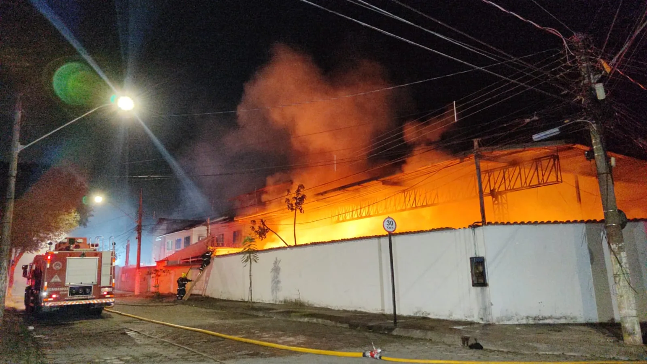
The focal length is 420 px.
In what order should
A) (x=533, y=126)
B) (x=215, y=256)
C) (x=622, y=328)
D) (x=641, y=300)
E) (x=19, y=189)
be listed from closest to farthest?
1. (x=622, y=328)
2. (x=641, y=300)
3. (x=533, y=126)
4. (x=19, y=189)
5. (x=215, y=256)

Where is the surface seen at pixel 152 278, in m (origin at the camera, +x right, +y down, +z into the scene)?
(-11.60, 6.56, 28.73)

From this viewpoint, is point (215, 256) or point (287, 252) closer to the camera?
point (287, 252)

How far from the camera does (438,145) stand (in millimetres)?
17141

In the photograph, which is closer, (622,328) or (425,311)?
(622,328)

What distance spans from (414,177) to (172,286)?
17.2m

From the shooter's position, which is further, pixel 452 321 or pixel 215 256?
pixel 215 256

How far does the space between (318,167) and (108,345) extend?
1571 centimetres

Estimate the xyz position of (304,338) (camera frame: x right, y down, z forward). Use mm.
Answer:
(-411, 3449, 9359)

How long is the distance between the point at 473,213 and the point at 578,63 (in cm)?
972

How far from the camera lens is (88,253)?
14641mm

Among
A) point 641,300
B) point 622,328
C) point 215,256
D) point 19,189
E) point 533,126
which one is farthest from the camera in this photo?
point 215,256

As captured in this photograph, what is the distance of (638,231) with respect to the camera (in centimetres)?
1004

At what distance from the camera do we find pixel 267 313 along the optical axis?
14023 millimetres

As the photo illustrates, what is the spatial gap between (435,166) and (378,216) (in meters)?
5.97

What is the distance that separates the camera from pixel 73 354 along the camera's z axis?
25.6ft

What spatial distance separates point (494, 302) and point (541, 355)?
269 centimetres

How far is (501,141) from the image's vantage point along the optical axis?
1762 centimetres

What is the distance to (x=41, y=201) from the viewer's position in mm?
18688

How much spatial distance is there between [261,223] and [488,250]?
17.6 meters

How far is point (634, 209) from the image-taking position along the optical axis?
18.3 metres

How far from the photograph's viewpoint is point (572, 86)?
8.69m

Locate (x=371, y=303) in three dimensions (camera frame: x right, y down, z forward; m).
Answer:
(1.43, 3.60, 12.62)
